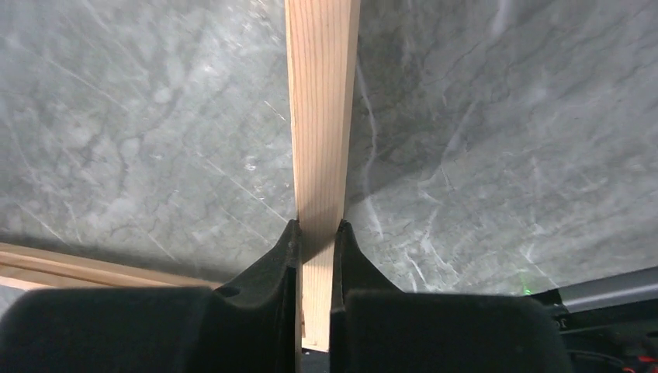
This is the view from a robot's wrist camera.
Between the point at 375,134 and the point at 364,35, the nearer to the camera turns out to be the point at 364,35.
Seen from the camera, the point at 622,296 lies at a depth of 169 millimetres.
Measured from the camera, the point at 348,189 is 153 millimetres away.
